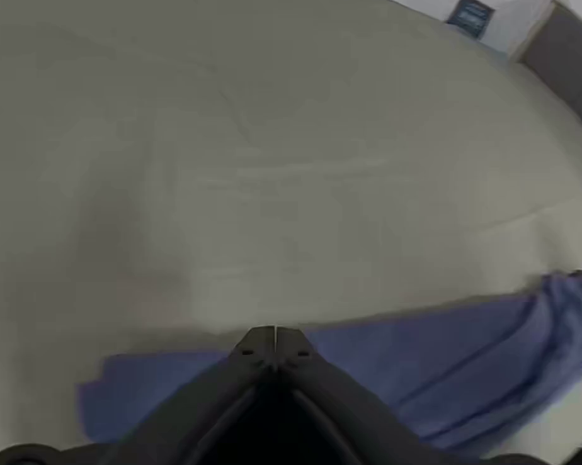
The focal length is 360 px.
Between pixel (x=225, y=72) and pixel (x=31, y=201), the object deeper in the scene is pixel (x=225, y=72).
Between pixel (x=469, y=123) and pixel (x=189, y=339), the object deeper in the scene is pixel (x=469, y=123).
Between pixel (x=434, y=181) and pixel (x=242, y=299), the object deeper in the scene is pixel (x=434, y=181).
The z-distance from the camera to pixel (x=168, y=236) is 25.8 centimetres.
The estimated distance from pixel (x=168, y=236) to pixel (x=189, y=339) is 7.9 centimetres.
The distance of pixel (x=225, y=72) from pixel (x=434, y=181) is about 29.2 centimetres.
